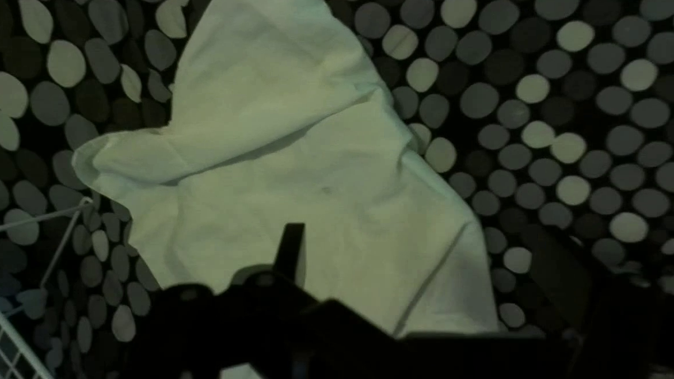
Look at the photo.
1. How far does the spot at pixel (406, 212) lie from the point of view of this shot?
36.6 centimeters.
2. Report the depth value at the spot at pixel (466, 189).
34.7 centimeters.
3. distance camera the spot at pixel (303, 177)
40.2 centimeters.
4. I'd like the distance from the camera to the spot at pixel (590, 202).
31.4 centimeters.
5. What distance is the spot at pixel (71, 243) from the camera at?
59.0 centimeters.
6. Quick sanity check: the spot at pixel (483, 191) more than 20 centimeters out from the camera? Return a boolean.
True
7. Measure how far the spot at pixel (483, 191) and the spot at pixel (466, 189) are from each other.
1.3 centimeters.
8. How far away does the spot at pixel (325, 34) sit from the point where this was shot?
35.0 centimeters.
